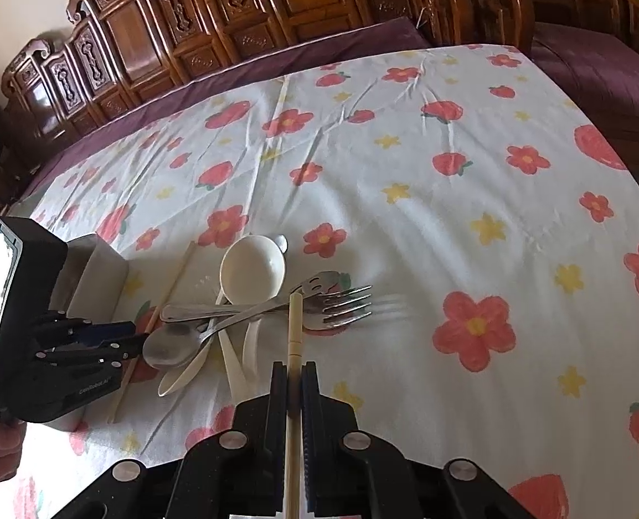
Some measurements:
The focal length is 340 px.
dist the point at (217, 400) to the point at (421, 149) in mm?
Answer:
It comes to 289 mm.
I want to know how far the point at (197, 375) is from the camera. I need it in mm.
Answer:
The point at (197, 375) sits about 236 mm away.
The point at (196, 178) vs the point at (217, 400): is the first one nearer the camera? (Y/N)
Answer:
N
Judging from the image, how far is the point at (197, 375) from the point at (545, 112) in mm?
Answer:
Estimated: 454 mm.
